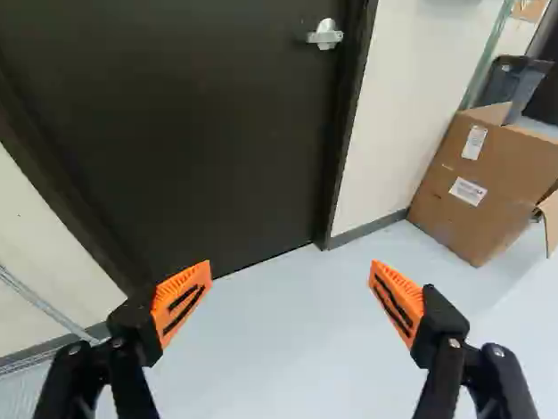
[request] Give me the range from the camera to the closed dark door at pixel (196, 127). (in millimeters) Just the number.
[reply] 716
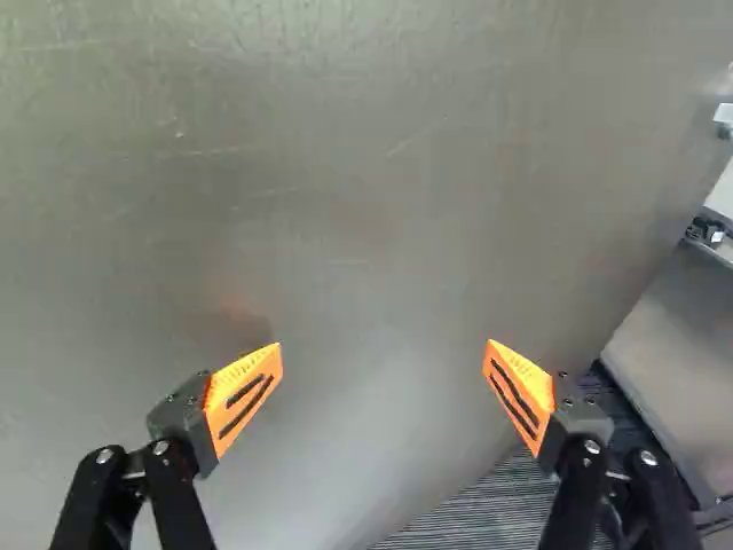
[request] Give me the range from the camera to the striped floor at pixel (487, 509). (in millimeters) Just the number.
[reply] 794
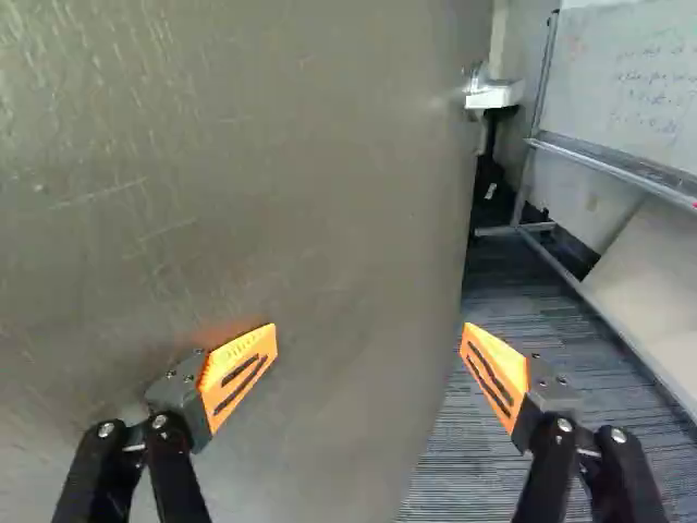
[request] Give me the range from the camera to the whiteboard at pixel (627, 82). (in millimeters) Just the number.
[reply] 871
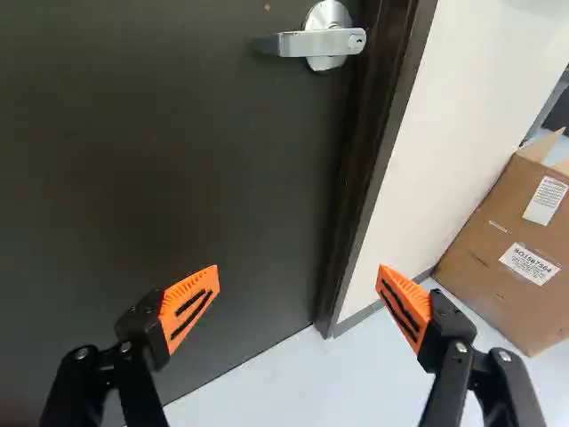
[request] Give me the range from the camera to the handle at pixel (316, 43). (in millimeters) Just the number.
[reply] 249
